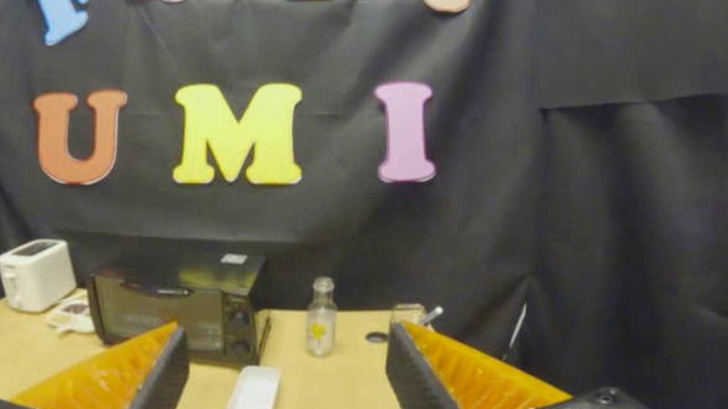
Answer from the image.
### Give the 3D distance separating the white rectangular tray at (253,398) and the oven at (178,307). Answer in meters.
0.241

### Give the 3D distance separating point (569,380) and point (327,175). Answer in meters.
0.960

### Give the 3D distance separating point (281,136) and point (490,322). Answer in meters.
0.924

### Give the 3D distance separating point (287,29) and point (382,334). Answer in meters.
0.936

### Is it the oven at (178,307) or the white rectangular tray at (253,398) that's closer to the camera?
white rectangular tray

